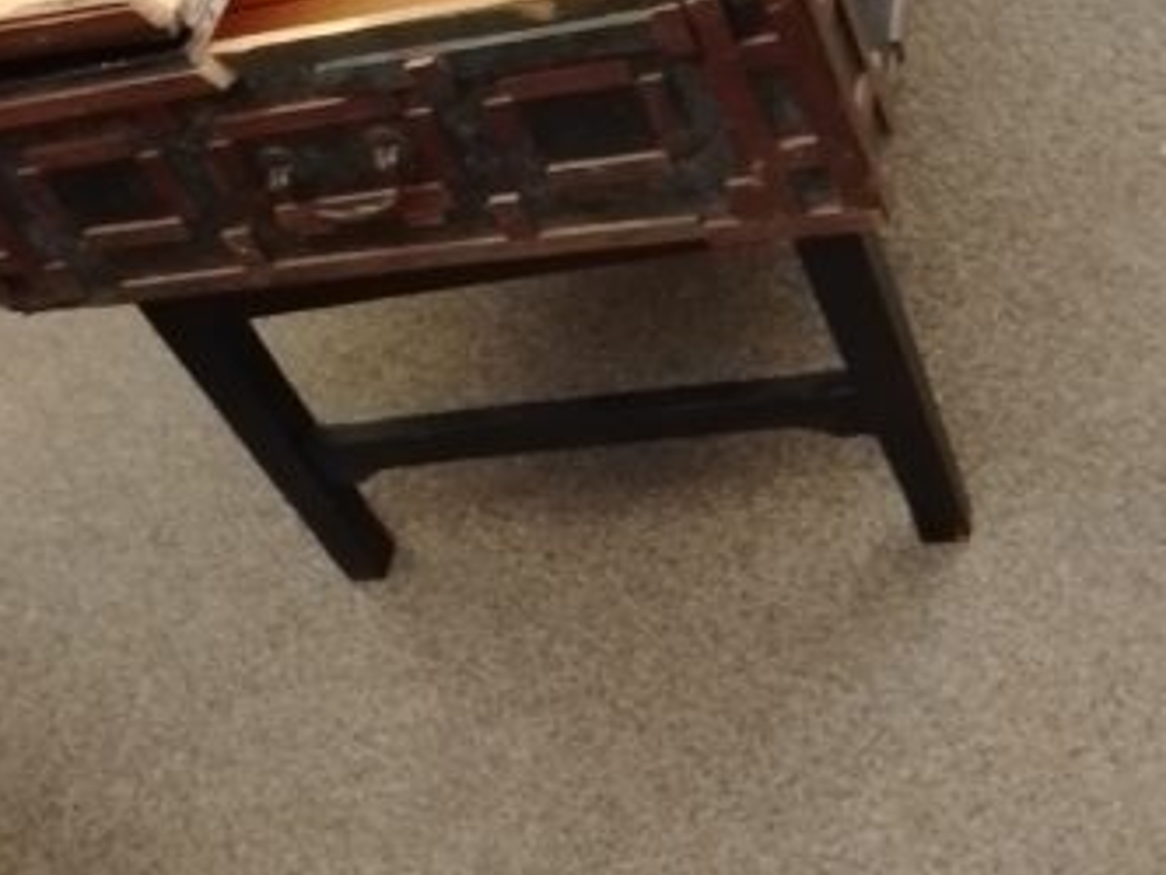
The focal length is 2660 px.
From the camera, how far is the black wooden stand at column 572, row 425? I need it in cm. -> 200.0 centimetres.
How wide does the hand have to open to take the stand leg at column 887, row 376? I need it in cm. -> Best guess: 5.0 centimetres.
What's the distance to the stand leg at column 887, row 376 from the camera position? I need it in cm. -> Looks like 186.8 centimetres.
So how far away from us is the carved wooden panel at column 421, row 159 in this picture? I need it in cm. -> Close to 168.6 centimetres.
